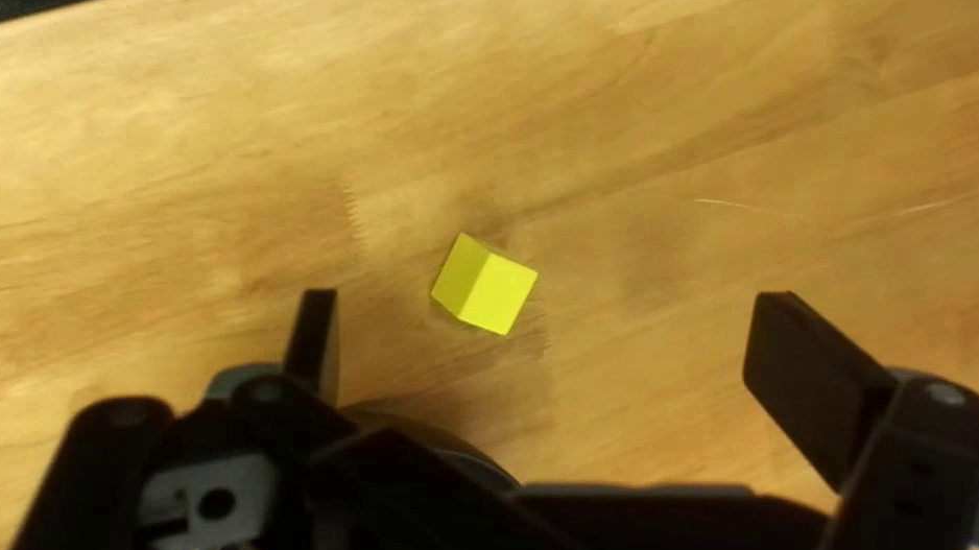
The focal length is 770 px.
### How wide does the yellow block at 483,283 measure? Answer in a sentence.
The span of the yellow block at 483,283 from edge to edge is 1.6 inches.

